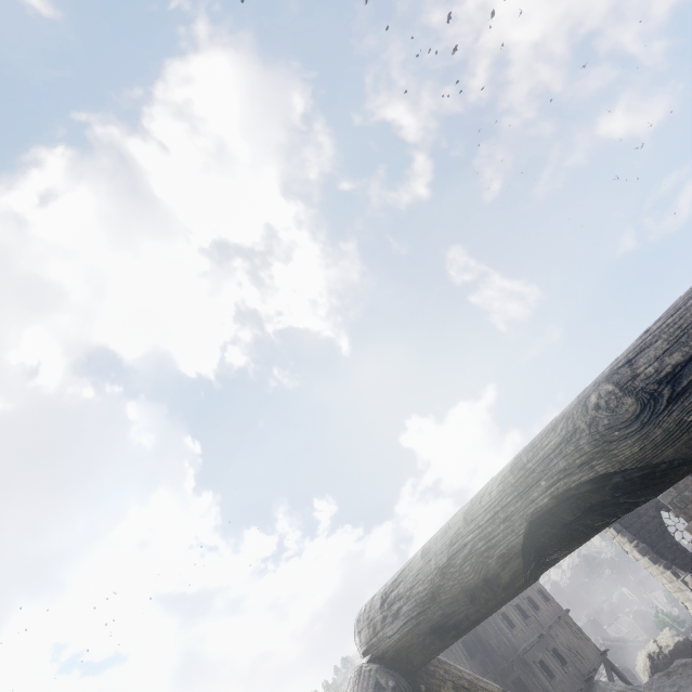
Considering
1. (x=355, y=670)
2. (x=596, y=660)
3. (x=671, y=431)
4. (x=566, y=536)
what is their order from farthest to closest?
(x=596, y=660) > (x=355, y=670) > (x=566, y=536) > (x=671, y=431)

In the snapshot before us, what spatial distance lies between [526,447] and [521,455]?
0.05m

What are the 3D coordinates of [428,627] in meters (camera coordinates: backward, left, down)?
(-1.82, -0.44, 1.48)

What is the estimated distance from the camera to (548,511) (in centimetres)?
151

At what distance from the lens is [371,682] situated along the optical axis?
187cm

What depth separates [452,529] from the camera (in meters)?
1.84

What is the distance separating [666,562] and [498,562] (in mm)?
22526

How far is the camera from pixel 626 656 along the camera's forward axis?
160 feet

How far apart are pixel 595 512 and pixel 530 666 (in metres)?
27.3

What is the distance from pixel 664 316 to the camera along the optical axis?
1.37 metres

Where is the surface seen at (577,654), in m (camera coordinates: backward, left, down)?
(-23.00, -15.47, 20.56)

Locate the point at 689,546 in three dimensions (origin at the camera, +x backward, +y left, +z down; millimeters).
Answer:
(-56663, -56370, 32886)

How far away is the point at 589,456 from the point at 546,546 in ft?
1.73

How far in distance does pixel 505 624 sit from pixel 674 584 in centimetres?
999

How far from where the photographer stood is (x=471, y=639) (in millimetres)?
22290

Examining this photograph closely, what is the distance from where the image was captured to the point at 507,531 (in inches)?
62.4

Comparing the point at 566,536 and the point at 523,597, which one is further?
the point at 523,597

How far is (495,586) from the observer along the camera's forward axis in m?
1.64

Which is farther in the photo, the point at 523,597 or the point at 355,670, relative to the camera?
the point at 523,597

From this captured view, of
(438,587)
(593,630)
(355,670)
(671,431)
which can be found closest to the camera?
(671,431)

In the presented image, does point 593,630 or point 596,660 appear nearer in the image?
point 596,660

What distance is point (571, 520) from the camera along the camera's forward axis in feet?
5.00

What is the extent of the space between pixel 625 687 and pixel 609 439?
29.5 metres
